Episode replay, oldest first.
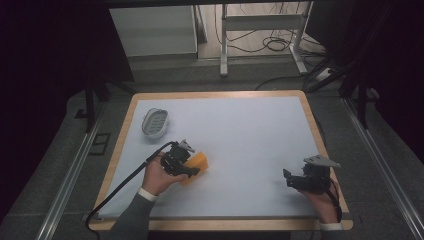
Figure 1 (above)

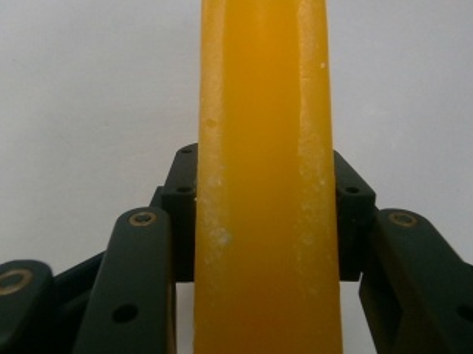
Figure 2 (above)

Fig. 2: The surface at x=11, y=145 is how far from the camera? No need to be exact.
15 centimetres

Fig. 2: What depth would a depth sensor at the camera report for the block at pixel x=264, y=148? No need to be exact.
8 centimetres

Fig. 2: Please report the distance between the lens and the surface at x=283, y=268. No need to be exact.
7 centimetres

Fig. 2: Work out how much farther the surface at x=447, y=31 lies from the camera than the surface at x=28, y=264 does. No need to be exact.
12 centimetres

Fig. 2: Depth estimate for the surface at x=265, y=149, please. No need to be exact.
8 centimetres

